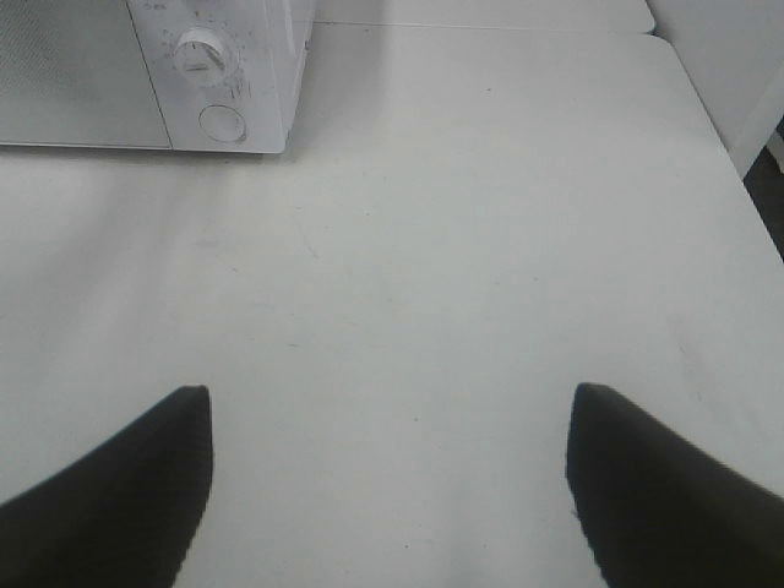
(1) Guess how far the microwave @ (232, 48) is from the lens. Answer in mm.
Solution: 440 mm
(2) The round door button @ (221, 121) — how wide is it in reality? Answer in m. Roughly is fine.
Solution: 0.04 m
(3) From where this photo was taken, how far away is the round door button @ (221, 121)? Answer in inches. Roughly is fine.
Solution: 19 in
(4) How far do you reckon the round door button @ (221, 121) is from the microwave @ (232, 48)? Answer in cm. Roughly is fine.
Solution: 7 cm
